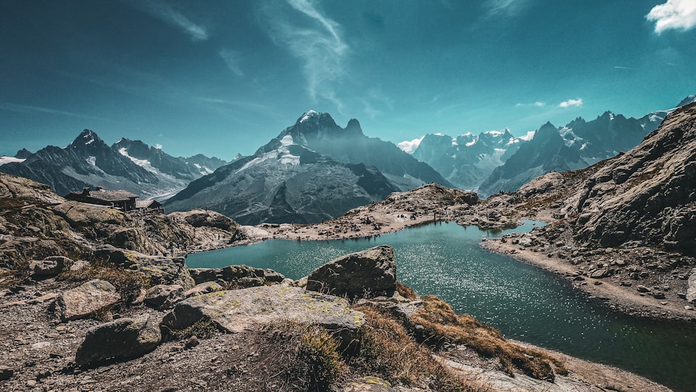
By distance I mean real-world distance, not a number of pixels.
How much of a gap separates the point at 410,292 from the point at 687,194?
4955 centimetres

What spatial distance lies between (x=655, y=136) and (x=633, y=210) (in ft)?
139

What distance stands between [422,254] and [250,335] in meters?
72.7

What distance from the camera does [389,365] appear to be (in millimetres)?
8539

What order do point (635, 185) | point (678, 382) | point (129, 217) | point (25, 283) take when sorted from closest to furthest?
point (25, 283)
point (678, 382)
point (635, 185)
point (129, 217)

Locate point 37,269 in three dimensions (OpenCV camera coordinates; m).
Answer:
(-16.59, 3.91, 14.63)

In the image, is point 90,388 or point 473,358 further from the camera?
point 473,358

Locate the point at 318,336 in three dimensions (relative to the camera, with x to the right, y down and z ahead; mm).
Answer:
(-875, 4160, 8094)

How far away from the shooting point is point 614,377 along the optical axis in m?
23.6

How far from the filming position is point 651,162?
64.0 metres

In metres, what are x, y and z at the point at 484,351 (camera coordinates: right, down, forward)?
(9.19, 10.47, 18.38)

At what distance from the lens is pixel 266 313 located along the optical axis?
11188 millimetres

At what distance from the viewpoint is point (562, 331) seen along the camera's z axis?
3206 centimetres

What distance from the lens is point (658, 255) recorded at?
40312mm

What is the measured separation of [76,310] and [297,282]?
17517 millimetres

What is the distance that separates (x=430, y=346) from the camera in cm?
1705

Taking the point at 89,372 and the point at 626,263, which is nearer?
the point at 89,372

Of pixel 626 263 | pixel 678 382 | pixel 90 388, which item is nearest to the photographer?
pixel 90 388

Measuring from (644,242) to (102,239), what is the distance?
316 feet

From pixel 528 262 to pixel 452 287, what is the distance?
20873 mm

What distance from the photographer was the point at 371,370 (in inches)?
327

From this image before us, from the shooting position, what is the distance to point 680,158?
49844 millimetres

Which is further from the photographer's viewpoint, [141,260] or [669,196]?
[669,196]
